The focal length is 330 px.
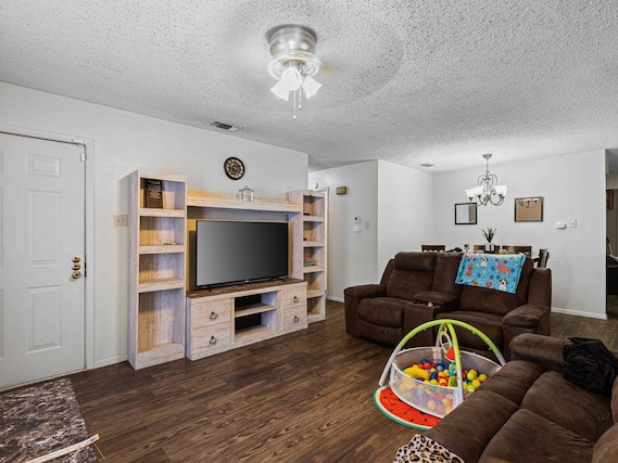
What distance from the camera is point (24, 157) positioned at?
2.95 metres

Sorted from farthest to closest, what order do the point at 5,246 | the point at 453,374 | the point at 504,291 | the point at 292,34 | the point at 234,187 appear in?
the point at 234,187 → the point at 504,291 → the point at 5,246 → the point at 453,374 → the point at 292,34

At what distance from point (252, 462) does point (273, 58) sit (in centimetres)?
247

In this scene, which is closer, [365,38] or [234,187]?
[365,38]

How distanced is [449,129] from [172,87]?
3066 millimetres

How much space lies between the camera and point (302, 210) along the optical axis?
4601 millimetres

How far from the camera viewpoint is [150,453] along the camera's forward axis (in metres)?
1.97

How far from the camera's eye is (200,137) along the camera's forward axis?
158 inches

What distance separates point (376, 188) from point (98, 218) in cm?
400

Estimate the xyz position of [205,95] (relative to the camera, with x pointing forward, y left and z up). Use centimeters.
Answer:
(306, 93, 124)

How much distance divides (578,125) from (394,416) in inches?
149

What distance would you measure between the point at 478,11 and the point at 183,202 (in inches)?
118

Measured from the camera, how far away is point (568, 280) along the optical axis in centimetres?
508

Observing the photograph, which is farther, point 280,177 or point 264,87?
point 280,177

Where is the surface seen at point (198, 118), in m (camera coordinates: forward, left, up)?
(3.66, 1.20, 1.23)

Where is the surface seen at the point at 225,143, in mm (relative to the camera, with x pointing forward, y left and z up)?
(4239, 1050, 1112)

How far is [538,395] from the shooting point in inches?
63.8

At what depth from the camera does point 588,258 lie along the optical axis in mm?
4864

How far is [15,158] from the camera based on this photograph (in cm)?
291

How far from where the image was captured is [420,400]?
2.23 metres

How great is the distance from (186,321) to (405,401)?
230cm

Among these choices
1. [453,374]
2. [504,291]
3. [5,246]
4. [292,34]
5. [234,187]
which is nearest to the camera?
[292,34]

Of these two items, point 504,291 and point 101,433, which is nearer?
point 101,433
